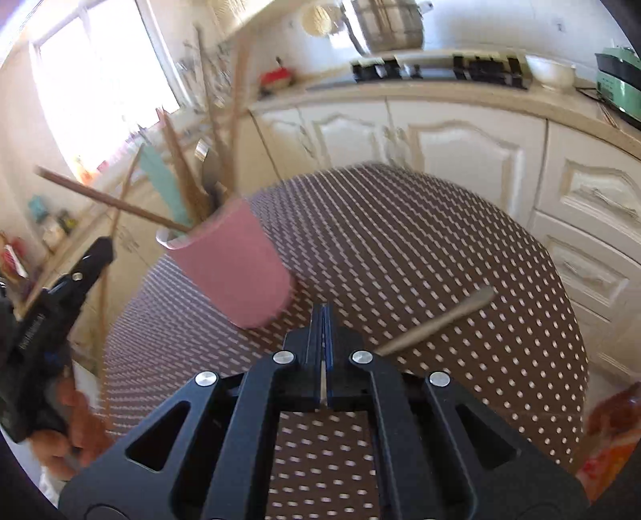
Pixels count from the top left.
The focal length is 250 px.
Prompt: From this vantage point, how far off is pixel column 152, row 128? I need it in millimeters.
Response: approximately 1204 millimeters

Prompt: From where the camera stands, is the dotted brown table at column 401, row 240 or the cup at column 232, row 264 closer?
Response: the cup

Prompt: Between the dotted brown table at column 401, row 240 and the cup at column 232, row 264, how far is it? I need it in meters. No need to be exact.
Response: approximately 0.17 meters

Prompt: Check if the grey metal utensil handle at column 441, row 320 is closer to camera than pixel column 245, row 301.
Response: yes

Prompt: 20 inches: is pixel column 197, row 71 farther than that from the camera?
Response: yes

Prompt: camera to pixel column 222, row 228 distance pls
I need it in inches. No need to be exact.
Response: approximately 7 inches

